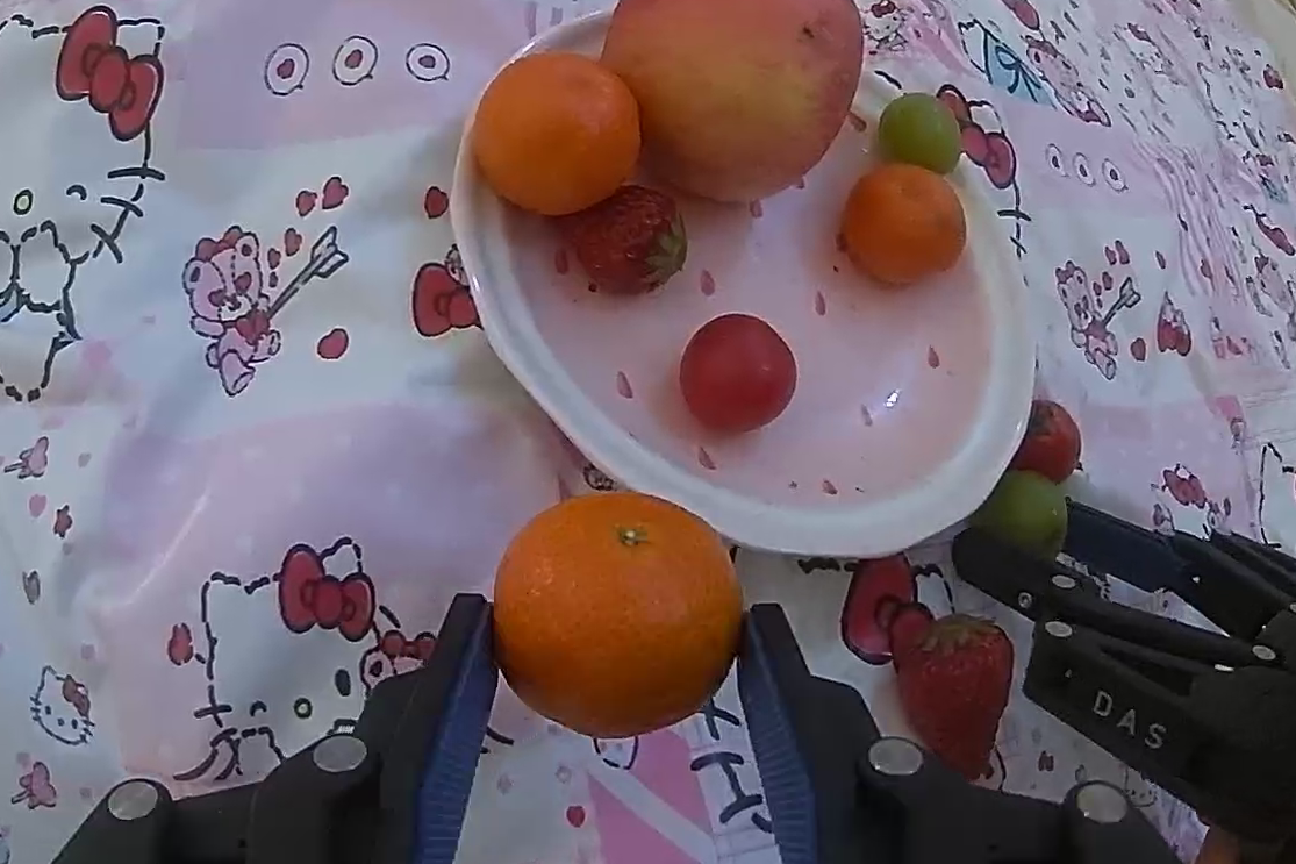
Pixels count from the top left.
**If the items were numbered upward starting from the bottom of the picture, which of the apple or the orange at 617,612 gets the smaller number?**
The orange.

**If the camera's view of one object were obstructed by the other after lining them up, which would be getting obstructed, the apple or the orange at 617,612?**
The apple.

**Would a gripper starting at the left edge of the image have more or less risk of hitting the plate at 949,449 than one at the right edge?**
Less.

